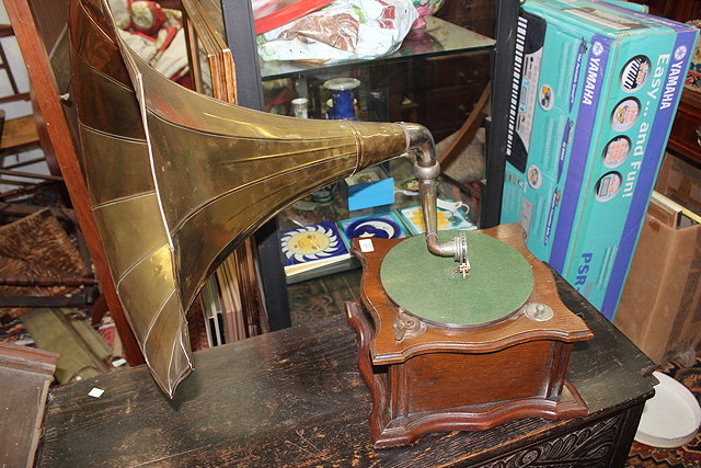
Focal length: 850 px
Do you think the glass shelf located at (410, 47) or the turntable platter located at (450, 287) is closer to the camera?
That's the turntable platter.
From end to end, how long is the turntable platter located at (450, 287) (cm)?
About 24.5 centimetres, I think.
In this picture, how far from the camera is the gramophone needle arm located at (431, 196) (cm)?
It's 140.1 centimetres away.
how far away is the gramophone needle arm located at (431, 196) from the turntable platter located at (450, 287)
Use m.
My estimate is 0.155 metres.
